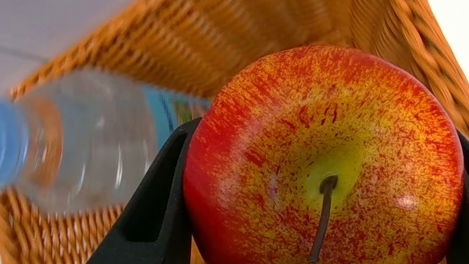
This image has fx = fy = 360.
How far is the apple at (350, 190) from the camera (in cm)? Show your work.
Actual span ~ 7.0 cm
Edges: (184, 171), (459, 204)
Span in pixels = sqrt((459 - 184)**2 + (204 - 171)**2) = 277 px
Distance = focal length * actual span / span in pixels = 360 * 7.0 / 277 = 9.1 cm
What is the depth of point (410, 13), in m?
0.159
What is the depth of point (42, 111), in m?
0.123
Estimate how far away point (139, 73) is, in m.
0.247
